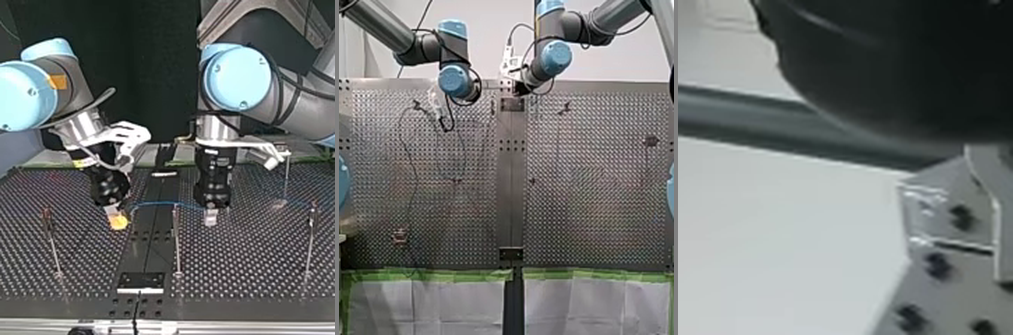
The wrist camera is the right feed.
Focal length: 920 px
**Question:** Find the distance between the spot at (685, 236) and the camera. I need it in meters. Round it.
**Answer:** 1.5 m.

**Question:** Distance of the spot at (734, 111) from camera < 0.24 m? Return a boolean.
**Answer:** False

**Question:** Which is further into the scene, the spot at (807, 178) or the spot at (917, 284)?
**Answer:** The spot at (807, 178).

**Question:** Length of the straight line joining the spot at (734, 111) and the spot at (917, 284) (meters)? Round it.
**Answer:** 0.2 m.

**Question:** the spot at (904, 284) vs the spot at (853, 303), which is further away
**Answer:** The spot at (853, 303).

